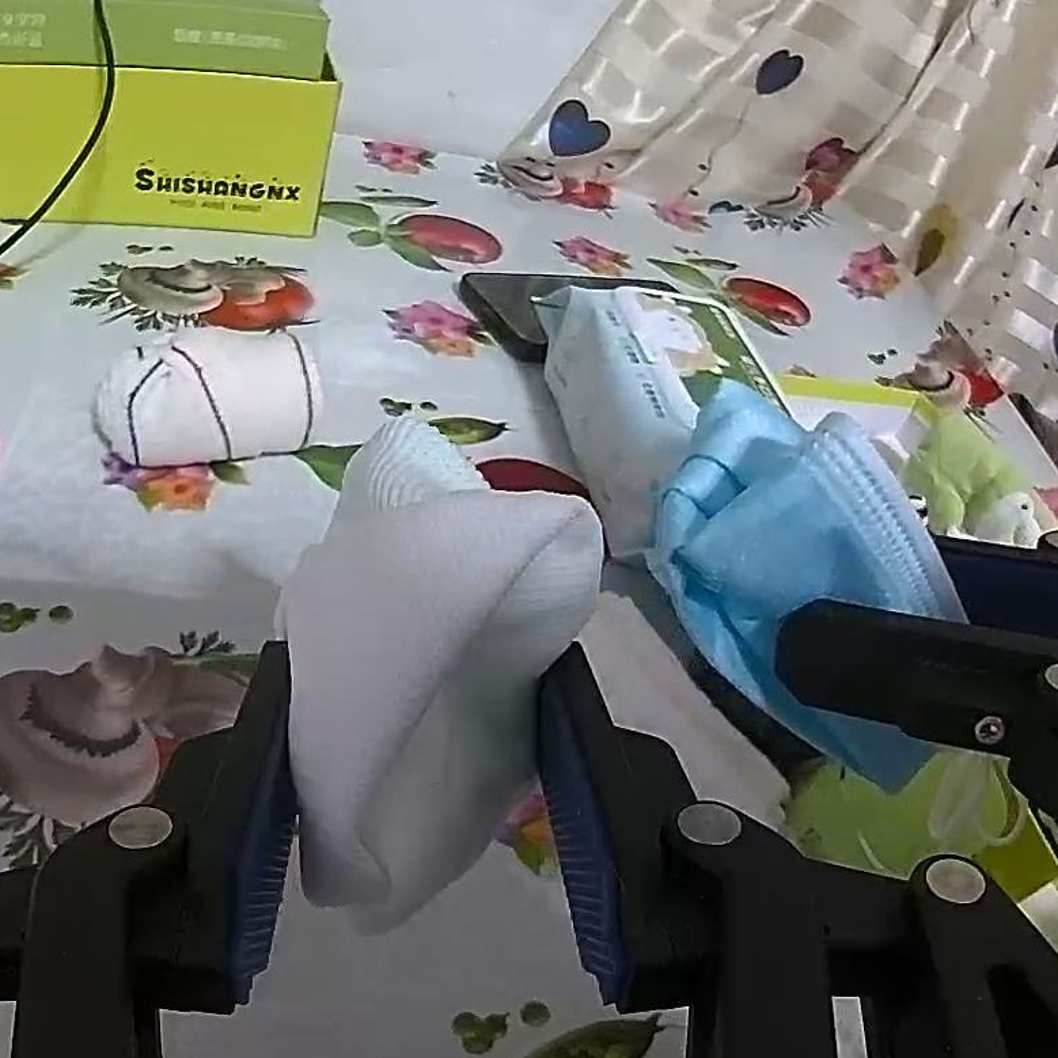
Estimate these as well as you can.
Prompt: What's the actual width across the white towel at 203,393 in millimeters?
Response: A grasp on the white towel at 203,393 requires a jaw opening of about 49 mm.

